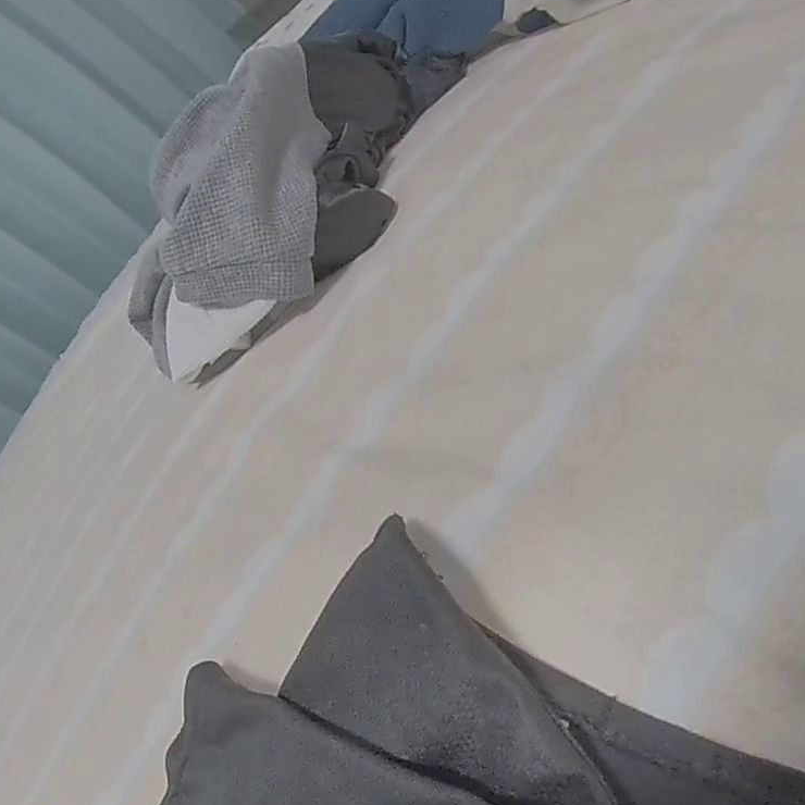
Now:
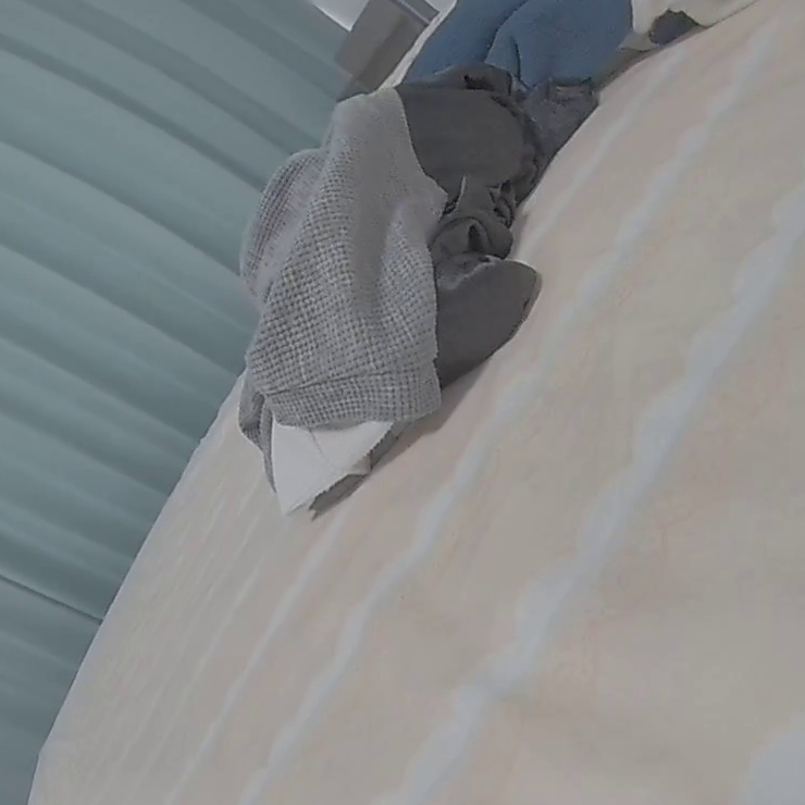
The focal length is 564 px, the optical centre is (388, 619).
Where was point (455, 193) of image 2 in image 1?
[338, 134]
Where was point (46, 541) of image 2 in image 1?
out of view
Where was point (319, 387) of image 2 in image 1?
[220, 270]
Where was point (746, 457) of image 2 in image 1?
[511, 304]
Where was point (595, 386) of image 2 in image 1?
[426, 273]
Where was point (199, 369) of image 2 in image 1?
[62, 288]
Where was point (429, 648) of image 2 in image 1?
[301, 443]
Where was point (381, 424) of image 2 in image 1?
[266, 303]
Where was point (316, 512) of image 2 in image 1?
[200, 382]
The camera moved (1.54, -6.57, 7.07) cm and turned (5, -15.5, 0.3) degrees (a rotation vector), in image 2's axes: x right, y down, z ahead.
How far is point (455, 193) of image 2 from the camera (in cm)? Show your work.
In image 1: (338, 134)
Lens distortion: too large to triangulate
Estimated depth: about 25.5 cm
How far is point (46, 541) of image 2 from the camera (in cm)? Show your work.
In image 1: out of view, so can't triangulate
Estimated depth: about 139.3 cm
